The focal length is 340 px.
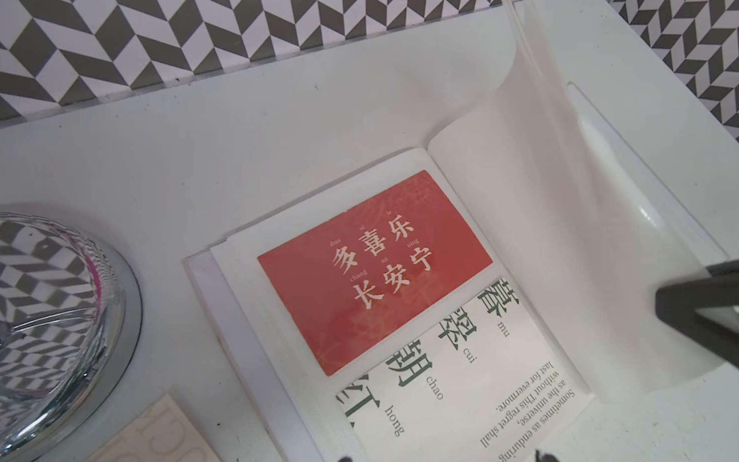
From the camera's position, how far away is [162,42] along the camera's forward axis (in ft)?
1.13

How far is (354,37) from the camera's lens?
40.7cm

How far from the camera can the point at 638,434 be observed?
219mm

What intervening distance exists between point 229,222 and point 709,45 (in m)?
0.65

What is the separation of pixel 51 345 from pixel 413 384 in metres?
0.22

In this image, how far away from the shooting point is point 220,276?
0.849 feet

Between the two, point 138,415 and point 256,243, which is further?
point 256,243

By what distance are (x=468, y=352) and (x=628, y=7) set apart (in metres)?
0.60

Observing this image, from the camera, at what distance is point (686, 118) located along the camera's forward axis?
1.277 feet

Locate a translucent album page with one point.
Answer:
(545, 189)

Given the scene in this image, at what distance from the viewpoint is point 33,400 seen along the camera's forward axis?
0.20 meters

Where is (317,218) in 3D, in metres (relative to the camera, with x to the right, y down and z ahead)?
(-0.040, -0.009, 0.284)

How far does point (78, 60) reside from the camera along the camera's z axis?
327 millimetres

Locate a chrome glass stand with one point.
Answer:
(25, 343)

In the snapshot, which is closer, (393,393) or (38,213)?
(393,393)

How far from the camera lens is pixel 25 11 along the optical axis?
0.965 ft

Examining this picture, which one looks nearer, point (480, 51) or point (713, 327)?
point (713, 327)

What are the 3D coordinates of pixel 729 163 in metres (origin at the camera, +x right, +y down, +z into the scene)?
(0.435, -0.079, 0.359)

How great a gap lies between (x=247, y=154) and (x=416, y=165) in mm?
149
